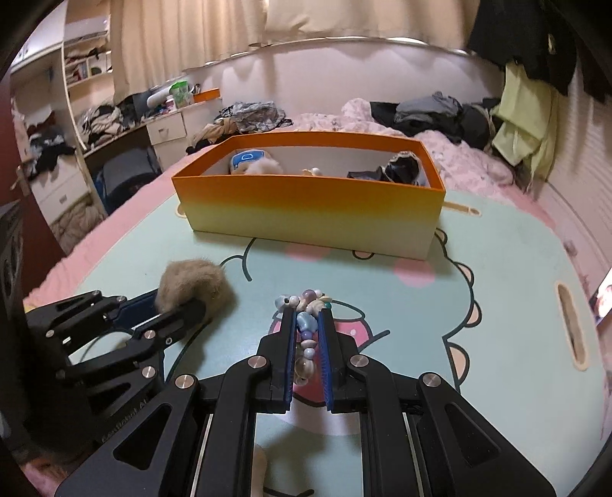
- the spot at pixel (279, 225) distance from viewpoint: 0.197 metres
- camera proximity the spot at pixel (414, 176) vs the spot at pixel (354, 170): The spot at pixel (414, 176)
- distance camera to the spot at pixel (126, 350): 0.088 metres
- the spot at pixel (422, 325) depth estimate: 0.139 metres
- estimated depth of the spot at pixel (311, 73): 1.085 metres
